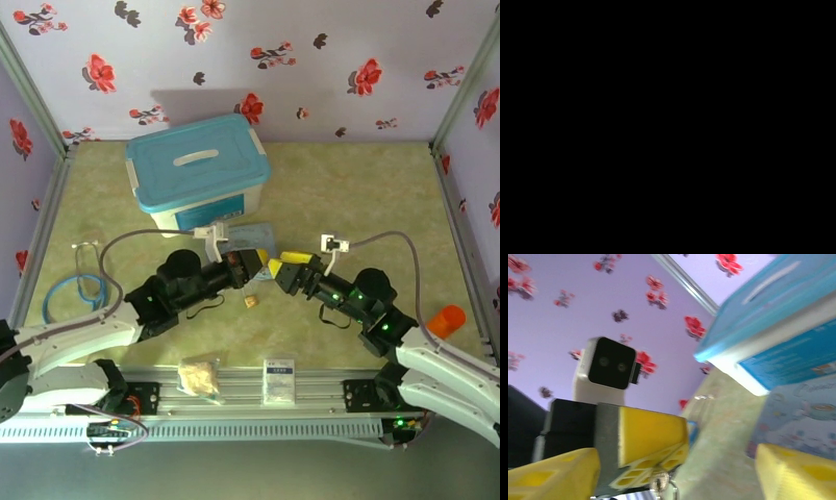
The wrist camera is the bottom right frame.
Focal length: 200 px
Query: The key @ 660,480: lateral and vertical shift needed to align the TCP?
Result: Left 10 mm, down 40 mm.
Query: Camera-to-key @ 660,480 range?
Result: 125 mm.
